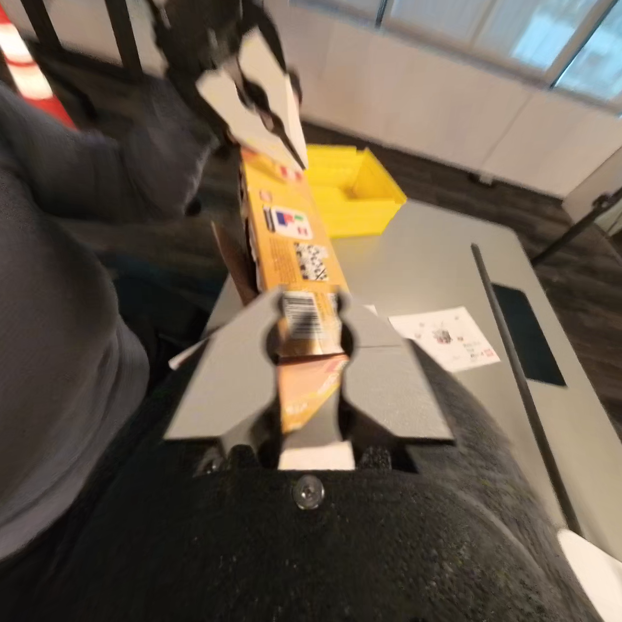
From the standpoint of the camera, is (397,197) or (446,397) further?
(397,197)

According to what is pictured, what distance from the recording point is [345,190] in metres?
0.750

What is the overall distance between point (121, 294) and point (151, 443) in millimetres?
558

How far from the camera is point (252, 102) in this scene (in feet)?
0.794

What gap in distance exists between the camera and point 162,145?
310 mm

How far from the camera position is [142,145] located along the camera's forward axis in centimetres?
31.3

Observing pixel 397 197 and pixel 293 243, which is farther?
pixel 397 197

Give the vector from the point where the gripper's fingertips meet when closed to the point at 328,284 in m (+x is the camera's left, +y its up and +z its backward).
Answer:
(-0.012, 0.004, -0.023)

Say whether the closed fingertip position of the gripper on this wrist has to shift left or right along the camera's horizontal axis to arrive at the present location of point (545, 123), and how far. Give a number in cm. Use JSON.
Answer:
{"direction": "right", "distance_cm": 210.5}

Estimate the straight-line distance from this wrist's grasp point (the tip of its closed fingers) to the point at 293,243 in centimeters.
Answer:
4.7

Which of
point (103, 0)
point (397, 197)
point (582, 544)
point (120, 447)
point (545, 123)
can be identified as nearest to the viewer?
point (120, 447)

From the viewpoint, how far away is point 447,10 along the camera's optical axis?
1951mm

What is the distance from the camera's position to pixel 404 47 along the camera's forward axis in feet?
6.814

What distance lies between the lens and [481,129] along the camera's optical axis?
2.431 metres

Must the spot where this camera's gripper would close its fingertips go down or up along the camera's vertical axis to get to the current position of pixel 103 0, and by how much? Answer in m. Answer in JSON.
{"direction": "up", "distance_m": 2.355}

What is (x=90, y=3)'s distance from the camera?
200.9 centimetres

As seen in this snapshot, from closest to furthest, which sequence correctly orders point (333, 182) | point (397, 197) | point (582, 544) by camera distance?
point (582, 544)
point (397, 197)
point (333, 182)

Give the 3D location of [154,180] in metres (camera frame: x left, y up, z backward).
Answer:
(0.202, 0.168, -0.336)

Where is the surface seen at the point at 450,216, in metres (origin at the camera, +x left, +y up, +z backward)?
(-0.423, 0.285, -0.791)

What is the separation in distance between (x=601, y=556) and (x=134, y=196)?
79.5cm

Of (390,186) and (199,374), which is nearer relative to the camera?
(199,374)

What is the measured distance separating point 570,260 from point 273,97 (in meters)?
2.974

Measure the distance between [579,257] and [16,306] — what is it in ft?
10.842

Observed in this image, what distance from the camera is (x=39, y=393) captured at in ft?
0.768

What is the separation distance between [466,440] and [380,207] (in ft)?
1.961

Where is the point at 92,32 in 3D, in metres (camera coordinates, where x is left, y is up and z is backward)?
(1.792, 2.283, -2.137)

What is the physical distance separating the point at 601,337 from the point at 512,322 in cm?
181.2
